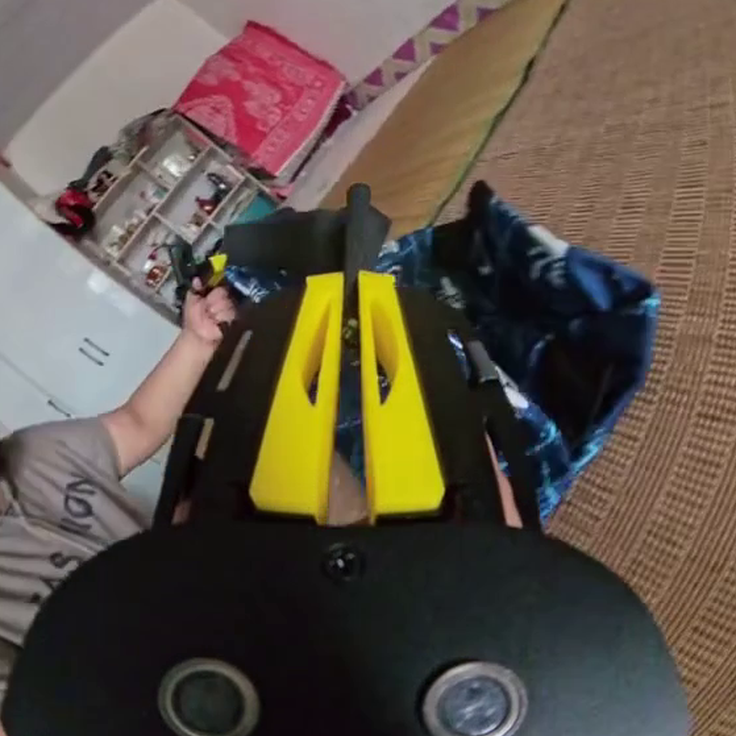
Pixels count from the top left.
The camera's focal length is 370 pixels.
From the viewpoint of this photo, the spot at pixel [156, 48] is 11.3 feet away.
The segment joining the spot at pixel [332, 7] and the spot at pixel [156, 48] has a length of 10.0 feet.
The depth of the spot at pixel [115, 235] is 13.4 feet.
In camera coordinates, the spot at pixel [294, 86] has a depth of 11.9 feet.
